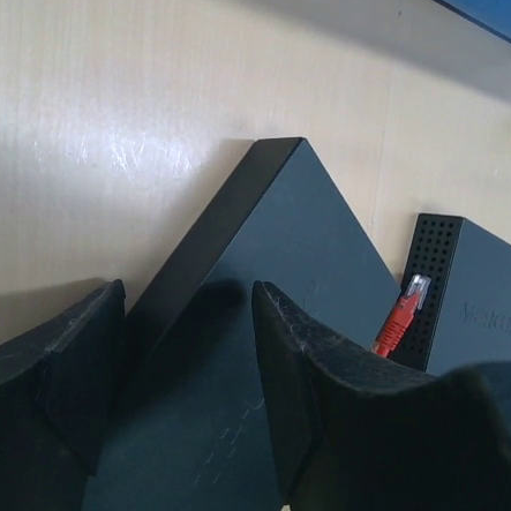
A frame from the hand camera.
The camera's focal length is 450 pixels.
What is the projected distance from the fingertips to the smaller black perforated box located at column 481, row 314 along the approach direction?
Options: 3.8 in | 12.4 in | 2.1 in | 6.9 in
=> 2.1 in
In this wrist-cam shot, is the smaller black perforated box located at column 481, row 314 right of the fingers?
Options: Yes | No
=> Yes
